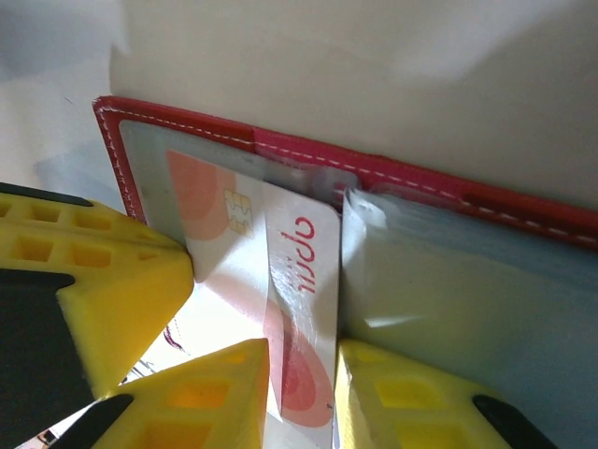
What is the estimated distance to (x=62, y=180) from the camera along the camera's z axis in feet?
0.520

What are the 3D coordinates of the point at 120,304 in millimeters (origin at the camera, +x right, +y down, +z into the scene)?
(-44, 20, 90)

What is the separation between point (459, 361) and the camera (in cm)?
6.8

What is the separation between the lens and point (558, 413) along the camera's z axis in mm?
61

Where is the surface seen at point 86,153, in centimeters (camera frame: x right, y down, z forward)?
(-7.5, -2.5, 13.0)

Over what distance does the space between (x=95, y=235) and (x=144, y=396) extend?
58mm

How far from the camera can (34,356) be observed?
0.081 m

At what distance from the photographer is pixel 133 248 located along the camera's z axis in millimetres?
103

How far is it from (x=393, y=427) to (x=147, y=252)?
0.258 ft

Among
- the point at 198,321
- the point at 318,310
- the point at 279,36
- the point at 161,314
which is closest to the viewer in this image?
the point at 279,36

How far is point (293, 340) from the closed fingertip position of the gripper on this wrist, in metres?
0.005

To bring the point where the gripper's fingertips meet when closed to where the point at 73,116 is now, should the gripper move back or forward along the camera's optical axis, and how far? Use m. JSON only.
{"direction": "forward", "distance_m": 0.027}

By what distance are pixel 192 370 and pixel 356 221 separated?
0.044 meters

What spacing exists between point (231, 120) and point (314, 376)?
0.220 ft

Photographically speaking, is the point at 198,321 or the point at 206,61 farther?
the point at 198,321

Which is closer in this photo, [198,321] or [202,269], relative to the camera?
[202,269]

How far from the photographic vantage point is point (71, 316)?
0.080m

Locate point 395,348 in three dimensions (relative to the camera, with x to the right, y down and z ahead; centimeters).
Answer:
(2.0, 2.6, 7.6)

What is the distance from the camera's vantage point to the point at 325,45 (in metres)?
0.057

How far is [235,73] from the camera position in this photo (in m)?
0.070

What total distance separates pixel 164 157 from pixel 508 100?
7.7 centimetres

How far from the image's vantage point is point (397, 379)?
0.231 ft

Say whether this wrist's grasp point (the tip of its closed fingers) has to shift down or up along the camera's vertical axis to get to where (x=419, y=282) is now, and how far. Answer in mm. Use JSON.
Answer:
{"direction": "up", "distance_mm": 23}

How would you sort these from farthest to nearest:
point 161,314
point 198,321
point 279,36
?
point 198,321, point 161,314, point 279,36

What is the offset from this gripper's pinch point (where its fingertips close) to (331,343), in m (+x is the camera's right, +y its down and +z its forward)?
(0.007, -0.006, -0.009)

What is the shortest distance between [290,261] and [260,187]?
0.018 meters
